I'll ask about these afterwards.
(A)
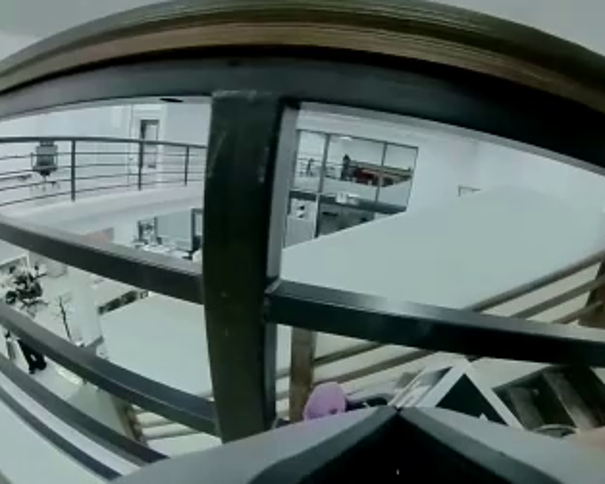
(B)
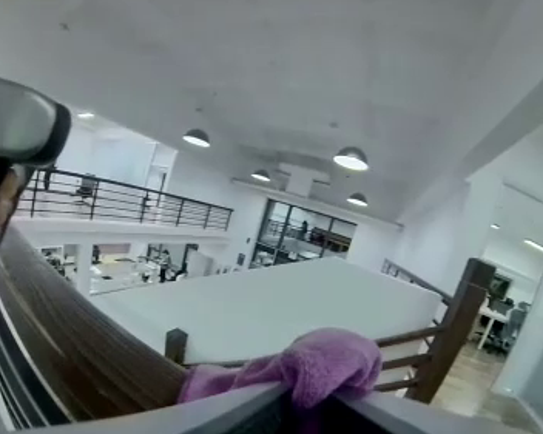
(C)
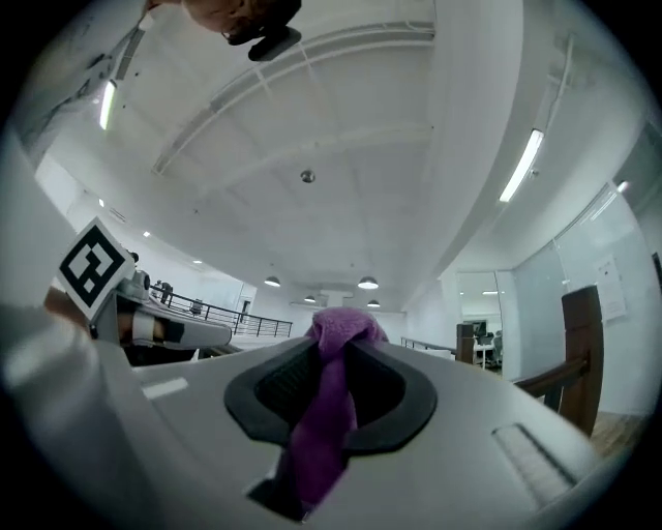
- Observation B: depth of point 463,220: 1.9 m
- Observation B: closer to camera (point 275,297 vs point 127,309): point 275,297
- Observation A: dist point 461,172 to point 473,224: 5.9 m
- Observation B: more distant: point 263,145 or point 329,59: point 263,145
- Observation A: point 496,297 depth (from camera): 1.5 m
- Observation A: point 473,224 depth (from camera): 1.5 m
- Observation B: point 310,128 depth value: 5.3 m
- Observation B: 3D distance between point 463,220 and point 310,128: 4.1 m
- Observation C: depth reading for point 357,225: 3.8 m
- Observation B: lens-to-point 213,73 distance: 4.4 m
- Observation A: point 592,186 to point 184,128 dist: 6.8 m
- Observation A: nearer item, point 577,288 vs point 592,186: point 577,288
